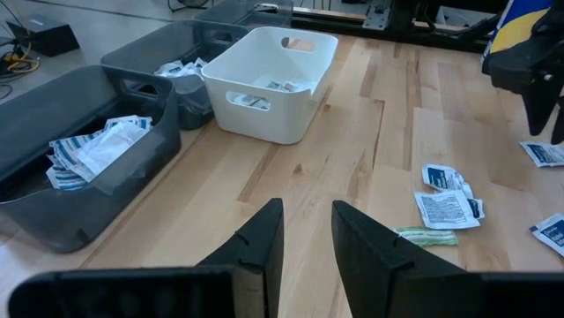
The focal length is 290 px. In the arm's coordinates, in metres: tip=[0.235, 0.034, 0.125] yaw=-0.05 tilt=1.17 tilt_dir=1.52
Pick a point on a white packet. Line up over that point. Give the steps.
White packet: at (445, 208)
Spot straight below the gripper: below the image
Error right in the image ≈ 0.156 m
Error up in the image ≈ 0.113 m
Image right, in the arm's axes = (cos(yaw), sin(yaw)) = (cos(-0.05), sin(-0.05)) = (0.999, -0.050)
Image up, in the arm's axes = (-sin(yaw), cos(yaw)) = (0.050, 0.999)
Move = error right * image right + error up * image up = 0.156 * (0.999, -0.050) + 0.113 * (0.050, 0.999) = (0.161, 0.105) m
Target = tip + move = (0.235, 0.034) + (0.161, 0.105) = (0.396, 0.139) m
Distance to move = sqrt(0.161^2 + 0.105^2) = 0.192 m
Lined up already (within 0.02 m)? 0.192 >= 0.02, so no
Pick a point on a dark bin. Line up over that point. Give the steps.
Dark bin: at (63, 109)
Spot straight below the gripper: below the image
Error right in the image ≈ -0.269 m
Error up in the image ≈ 0.217 m
Image right, in the arm's axes = (cos(yaw), sin(yaw)) = (cos(-0.05), sin(-0.05)) = (0.999, -0.050)
Image up, in the arm's axes = (-sin(yaw), cos(yaw)) = (0.050, 0.999)
Move = error right * image right + error up * image up = -0.269 * (0.999, -0.050) + 0.217 * (0.050, 0.999) = (-0.258, 0.230) m
Target = tip + move = (0.235, 0.034) + (-0.258, 0.230) = (-0.023, 0.264) m
Distance to move = sqrt((-0.258)^2 + 0.230^2) = 0.346 m
Lined up already (within 0.02 m)? 0.346 >= 0.02, so no
